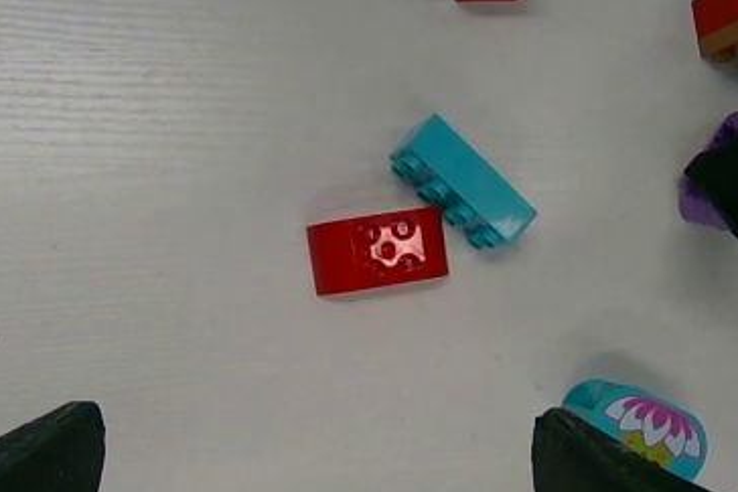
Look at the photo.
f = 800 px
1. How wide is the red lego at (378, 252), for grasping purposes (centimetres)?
3.2 cm
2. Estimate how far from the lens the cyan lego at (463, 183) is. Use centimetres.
33.8 cm
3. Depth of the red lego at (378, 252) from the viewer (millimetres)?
344 mm
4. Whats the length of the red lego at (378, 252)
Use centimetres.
5.9 cm
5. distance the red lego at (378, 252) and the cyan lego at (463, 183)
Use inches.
1.8 in
